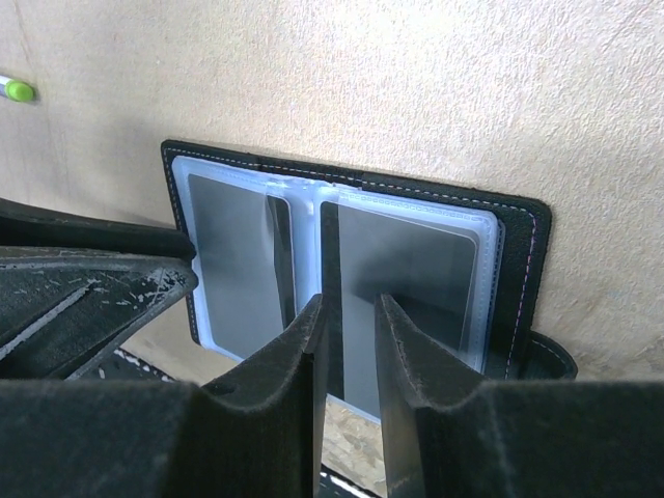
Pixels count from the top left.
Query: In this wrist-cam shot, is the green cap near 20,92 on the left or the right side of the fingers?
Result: left
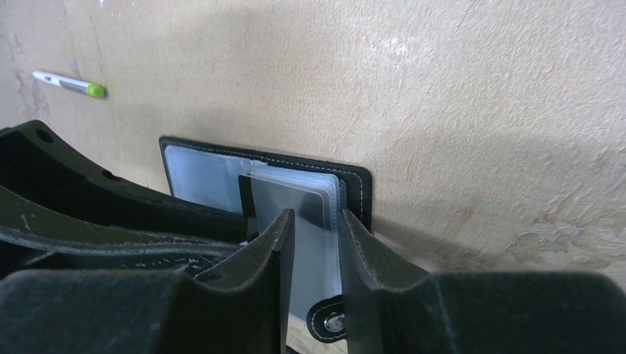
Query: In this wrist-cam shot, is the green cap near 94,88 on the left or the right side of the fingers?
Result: left
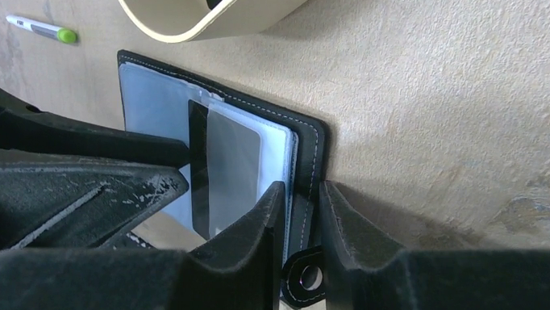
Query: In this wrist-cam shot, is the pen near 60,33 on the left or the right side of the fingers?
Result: left
